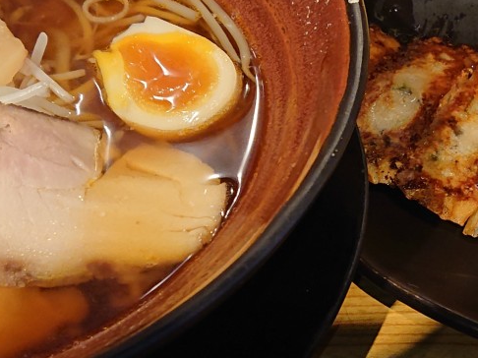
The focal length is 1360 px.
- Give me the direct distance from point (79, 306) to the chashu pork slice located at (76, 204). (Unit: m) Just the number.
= 0.037
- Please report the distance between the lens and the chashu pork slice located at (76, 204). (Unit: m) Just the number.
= 0.428
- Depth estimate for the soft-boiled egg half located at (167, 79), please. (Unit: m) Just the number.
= 0.465
